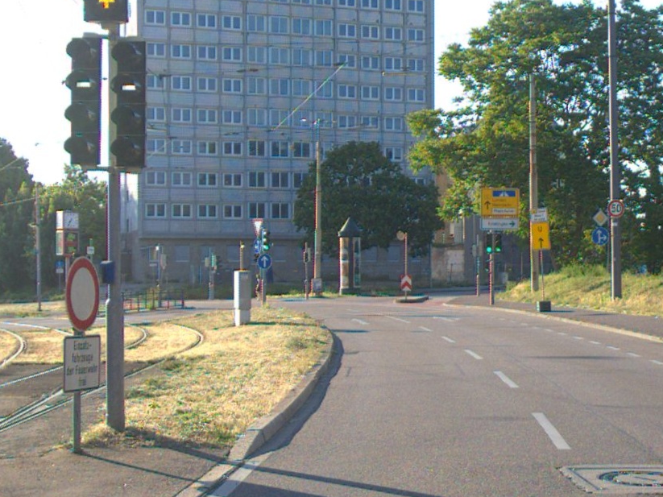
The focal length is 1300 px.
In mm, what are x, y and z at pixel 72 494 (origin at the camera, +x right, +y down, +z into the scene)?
(-1822, 1661, 9400)

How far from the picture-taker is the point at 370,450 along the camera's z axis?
1142 centimetres

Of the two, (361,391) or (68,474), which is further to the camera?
(361,391)

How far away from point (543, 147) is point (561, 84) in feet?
16.4

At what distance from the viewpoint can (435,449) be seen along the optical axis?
1144 centimetres

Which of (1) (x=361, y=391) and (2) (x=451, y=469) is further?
(1) (x=361, y=391)

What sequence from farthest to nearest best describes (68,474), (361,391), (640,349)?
(640,349) > (361,391) > (68,474)

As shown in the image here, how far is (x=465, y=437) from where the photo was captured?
12.0m

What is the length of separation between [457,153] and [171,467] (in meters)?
66.9

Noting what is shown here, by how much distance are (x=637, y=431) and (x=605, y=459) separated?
1962mm

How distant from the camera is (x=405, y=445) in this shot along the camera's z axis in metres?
11.7

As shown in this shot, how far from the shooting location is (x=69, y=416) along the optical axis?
48.3 ft

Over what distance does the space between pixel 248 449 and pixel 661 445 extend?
3697 mm

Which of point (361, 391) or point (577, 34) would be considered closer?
point (361, 391)

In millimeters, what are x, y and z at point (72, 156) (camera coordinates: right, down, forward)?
(-2211, -746, 11457)

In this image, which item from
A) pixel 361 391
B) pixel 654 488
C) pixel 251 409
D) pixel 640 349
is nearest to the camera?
pixel 654 488

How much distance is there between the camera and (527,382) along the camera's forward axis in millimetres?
18222

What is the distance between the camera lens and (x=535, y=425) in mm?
13065

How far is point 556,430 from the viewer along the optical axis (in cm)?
1258

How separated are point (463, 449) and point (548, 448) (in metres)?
0.76

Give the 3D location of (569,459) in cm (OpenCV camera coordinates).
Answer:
(198, 167, 1068)

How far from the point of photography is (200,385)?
18.1 metres

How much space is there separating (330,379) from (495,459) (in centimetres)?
934
